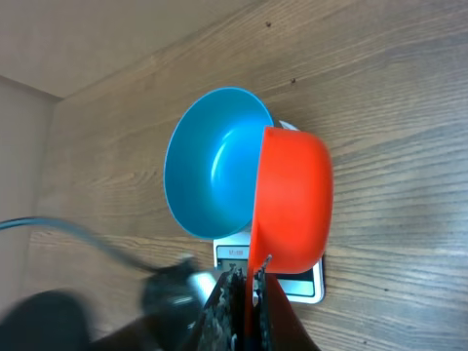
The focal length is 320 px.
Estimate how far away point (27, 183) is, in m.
0.875
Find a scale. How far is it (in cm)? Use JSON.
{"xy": [302, 286], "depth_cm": 34.8}
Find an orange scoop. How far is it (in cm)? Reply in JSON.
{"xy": [293, 180], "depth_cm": 11.4}
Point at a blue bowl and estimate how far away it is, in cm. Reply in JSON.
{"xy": [215, 142], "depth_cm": 42.0}
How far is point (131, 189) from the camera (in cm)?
60.8
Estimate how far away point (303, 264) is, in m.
0.119
